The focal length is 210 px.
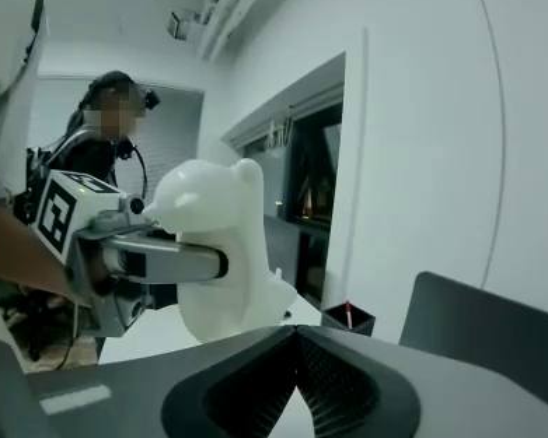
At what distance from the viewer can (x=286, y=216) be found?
1581 millimetres

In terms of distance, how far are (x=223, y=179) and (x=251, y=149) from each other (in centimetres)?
238.3

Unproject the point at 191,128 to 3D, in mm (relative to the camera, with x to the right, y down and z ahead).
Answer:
(-1014, -1087, 2376)

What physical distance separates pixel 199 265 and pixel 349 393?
13.5 cm

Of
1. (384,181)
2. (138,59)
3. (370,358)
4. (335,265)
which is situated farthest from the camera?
(138,59)

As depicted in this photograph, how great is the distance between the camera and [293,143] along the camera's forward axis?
1.484 m

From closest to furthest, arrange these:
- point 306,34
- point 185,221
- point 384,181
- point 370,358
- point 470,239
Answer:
point 370,358 → point 185,221 → point 470,239 → point 384,181 → point 306,34

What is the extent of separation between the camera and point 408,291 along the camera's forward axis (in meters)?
0.540

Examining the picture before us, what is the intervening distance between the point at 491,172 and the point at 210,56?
9.515 ft

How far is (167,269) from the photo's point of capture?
163 millimetres

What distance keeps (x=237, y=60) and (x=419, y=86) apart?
2421mm

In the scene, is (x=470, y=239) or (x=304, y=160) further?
(x=304, y=160)

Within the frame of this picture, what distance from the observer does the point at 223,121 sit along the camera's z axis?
246.5 cm

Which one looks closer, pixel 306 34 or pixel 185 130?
pixel 306 34

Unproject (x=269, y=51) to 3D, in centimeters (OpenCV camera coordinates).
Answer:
(-6.3, -131.6, 139.5)

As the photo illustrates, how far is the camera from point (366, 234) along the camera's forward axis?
2.247ft

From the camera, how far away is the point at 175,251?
160mm

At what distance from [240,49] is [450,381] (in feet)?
9.781

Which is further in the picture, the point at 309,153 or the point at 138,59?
the point at 138,59

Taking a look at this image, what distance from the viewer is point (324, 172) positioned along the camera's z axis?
142.1 cm

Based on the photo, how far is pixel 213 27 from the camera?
161.0 cm

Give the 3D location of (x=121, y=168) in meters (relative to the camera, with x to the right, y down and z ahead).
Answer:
(-1.751, -0.558, 2.138)

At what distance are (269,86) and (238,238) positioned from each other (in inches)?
59.91
